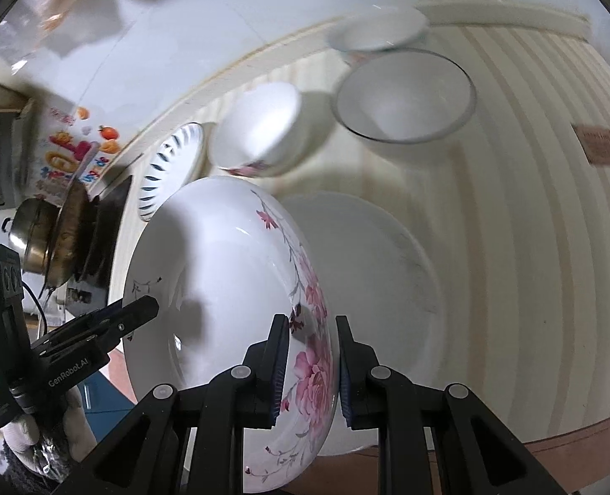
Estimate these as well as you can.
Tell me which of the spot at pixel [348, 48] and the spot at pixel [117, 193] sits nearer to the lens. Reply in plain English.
Should be the spot at pixel [348, 48].
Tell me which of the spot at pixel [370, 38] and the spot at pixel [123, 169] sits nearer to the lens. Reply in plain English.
Should be the spot at pixel [370, 38].
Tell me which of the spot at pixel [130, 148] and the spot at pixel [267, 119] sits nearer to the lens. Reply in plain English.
Should be the spot at pixel [267, 119].
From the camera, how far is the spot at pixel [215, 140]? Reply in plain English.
27cm.
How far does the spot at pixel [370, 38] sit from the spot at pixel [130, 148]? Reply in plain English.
Best guess: 60cm.
